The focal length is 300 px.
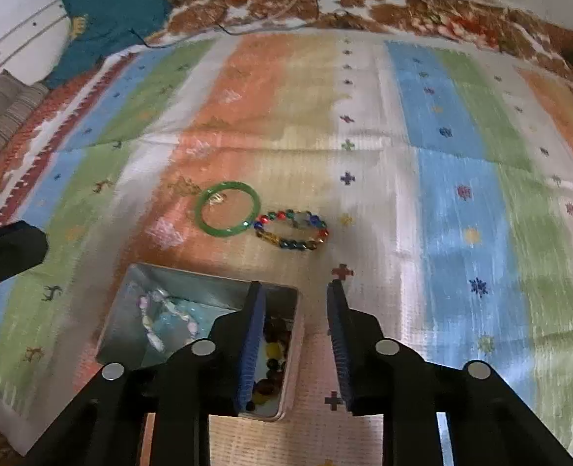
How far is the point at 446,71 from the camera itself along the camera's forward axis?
18.21 inches

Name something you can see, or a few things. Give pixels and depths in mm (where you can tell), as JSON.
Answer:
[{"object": "pale pastel bead bracelet", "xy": [164, 316]}, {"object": "shallow rectangular silver metal tray", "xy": [203, 287], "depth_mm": 229}, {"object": "striped blanket", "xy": [449, 203], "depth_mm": 298}, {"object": "dark red bead bracelet", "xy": [274, 331]}]

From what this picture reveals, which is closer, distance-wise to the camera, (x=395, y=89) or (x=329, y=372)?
(x=329, y=372)

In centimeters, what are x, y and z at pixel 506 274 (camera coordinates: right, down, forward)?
(22.5, 4.6, 24.8)

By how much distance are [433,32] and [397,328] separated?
730mm

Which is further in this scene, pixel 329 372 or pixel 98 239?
pixel 98 239

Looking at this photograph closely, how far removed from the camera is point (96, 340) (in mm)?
237

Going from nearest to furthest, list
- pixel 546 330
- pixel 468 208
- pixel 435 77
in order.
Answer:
pixel 546 330 < pixel 468 208 < pixel 435 77

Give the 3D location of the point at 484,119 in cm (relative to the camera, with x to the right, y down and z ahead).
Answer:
(31.3, -17.8, 37.9)

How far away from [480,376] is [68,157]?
1.912 ft

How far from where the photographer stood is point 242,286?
212 millimetres

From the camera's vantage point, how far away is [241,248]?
0.298 meters

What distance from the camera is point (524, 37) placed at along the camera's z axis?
1.716 ft

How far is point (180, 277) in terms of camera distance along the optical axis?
0.223 meters

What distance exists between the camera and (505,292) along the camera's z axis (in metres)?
0.239

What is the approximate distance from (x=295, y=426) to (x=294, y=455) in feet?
0.080

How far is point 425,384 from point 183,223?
0.974 feet

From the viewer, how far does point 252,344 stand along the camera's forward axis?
8.7cm
